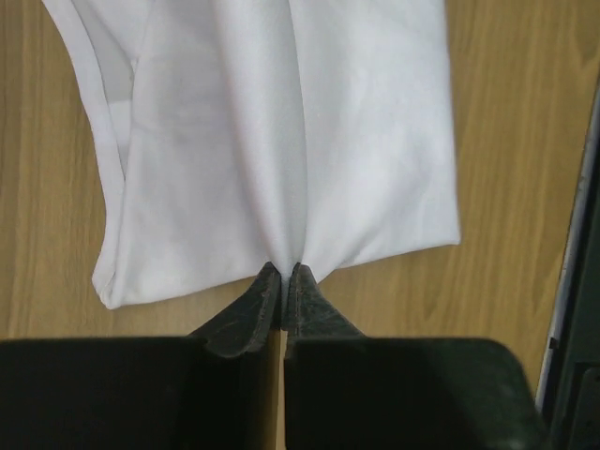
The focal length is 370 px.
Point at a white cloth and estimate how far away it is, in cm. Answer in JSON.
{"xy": [204, 171], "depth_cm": 21.2}
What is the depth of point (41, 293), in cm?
21.8
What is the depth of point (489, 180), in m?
0.26
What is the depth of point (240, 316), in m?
0.09
